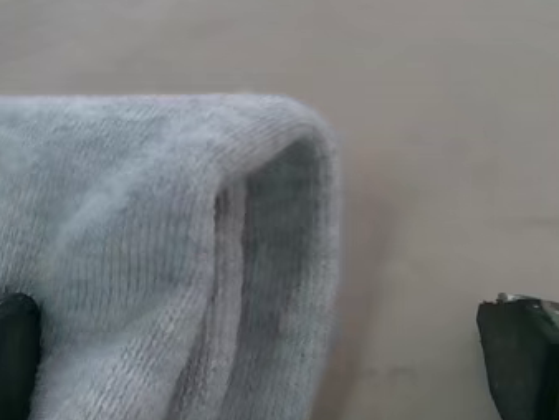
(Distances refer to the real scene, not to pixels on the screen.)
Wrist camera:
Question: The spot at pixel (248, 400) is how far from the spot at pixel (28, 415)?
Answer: 3 cm

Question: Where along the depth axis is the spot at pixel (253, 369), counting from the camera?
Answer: 10 cm

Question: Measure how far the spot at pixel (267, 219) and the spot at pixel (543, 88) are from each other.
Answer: 7 cm

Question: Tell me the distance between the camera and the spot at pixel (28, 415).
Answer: 8 cm

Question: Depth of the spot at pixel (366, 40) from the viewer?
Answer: 15 cm

